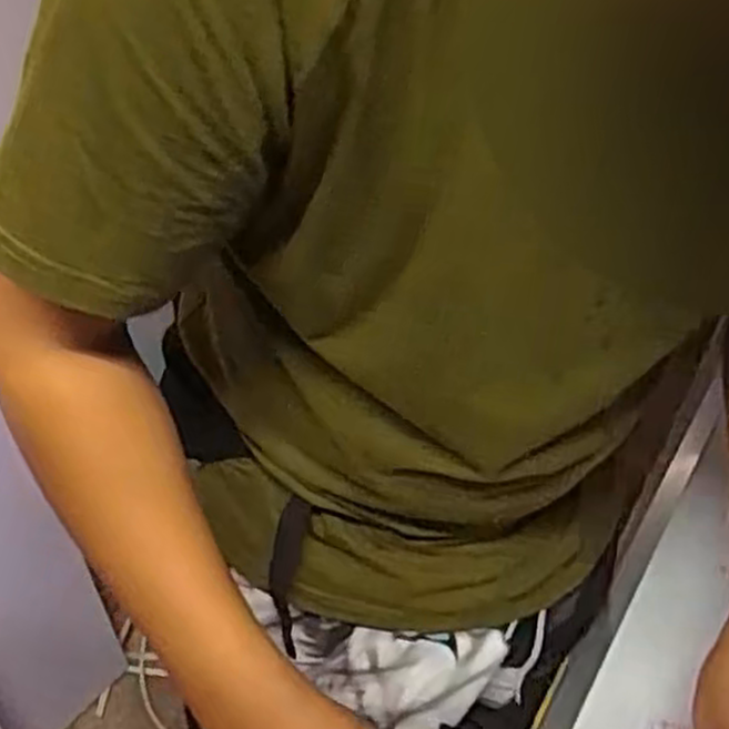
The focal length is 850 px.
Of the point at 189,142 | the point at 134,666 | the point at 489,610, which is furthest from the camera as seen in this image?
the point at 134,666

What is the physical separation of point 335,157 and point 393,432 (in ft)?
0.644

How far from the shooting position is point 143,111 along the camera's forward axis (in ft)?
1.010

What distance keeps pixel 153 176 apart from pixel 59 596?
109.8cm

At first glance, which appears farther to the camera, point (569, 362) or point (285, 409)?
point (285, 409)

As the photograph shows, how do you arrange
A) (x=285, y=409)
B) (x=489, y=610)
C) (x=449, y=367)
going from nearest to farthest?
(x=449, y=367), (x=285, y=409), (x=489, y=610)

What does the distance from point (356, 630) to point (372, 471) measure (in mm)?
173

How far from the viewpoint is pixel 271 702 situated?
16.91 inches

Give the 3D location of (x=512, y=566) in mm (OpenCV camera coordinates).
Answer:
(101, 143, 641)

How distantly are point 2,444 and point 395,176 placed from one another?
100.1 cm

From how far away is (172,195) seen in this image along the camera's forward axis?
1.103 ft

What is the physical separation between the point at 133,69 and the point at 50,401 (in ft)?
0.592

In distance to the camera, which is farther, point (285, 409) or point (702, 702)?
point (702, 702)

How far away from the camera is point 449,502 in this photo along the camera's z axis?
537mm

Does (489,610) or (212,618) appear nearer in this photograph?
(212,618)

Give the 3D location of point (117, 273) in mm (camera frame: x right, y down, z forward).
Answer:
(-108, -40, 357)

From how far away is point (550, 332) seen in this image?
44.5 cm

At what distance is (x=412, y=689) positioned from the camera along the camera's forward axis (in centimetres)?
66.6

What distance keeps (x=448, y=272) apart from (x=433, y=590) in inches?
11.86

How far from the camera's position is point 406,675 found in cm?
66.4

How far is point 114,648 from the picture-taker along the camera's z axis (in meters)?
1.366

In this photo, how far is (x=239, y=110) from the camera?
0.307 m

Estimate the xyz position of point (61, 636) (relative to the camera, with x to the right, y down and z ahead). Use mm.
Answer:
(-466, 413, 1276)
